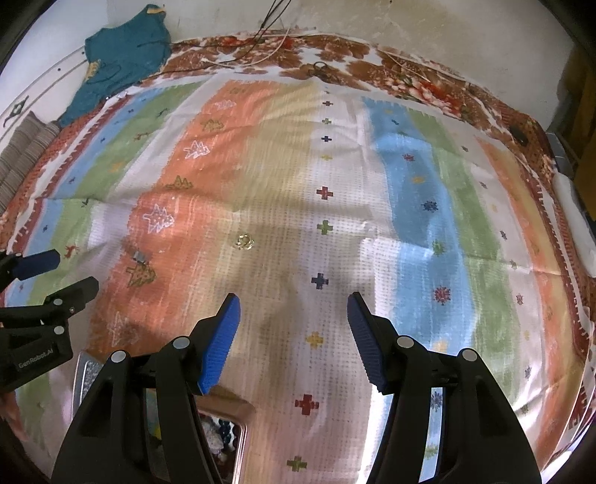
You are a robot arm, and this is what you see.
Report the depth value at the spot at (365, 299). ~20.5 cm
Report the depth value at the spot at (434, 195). ~27.9 cm
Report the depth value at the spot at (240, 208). ~24.3 cm
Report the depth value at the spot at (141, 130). ~32.3 cm
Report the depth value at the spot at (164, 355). ~6.5 cm
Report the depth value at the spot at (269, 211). ~24.5 cm
